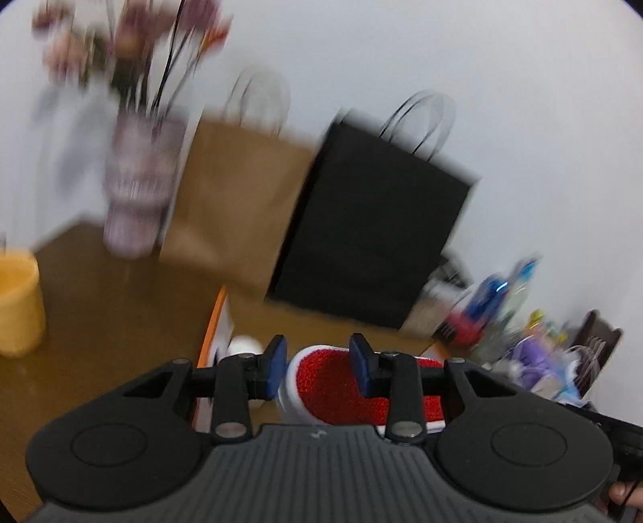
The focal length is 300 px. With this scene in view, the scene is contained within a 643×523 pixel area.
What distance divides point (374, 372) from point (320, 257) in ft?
1.235

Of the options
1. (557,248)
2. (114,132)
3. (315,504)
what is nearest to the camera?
(315,504)

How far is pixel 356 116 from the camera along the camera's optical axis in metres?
0.480

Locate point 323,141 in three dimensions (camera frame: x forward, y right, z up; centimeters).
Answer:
(44.5, 0.5, 20.1)

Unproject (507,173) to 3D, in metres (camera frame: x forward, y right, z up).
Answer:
(0.553, 0.419, 0.212)

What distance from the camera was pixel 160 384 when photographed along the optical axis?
0.273ft

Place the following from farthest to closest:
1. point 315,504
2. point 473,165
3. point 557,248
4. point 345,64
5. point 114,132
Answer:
point 557,248 → point 473,165 → point 345,64 → point 114,132 → point 315,504

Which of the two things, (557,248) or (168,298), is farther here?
(557,248)

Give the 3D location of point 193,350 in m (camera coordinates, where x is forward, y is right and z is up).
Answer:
(0.338, -0.157, -0.101)

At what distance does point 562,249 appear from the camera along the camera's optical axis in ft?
2.172

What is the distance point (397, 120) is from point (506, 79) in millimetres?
290

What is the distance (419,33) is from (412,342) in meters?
0.556

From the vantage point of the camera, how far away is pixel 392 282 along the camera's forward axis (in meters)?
0.511

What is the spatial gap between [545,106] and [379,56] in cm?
42.9

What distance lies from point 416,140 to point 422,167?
11.7 cm

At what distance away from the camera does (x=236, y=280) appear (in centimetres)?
49.7

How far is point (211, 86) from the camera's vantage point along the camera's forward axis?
0.428 metres

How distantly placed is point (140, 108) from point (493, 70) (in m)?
0.658

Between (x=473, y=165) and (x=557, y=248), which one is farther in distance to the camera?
(x=557, y=248)

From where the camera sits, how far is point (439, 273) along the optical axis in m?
0.533

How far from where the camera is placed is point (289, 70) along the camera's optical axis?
17.02 inches

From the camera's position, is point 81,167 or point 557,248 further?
point 557,248

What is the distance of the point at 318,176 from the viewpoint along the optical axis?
1.400ft
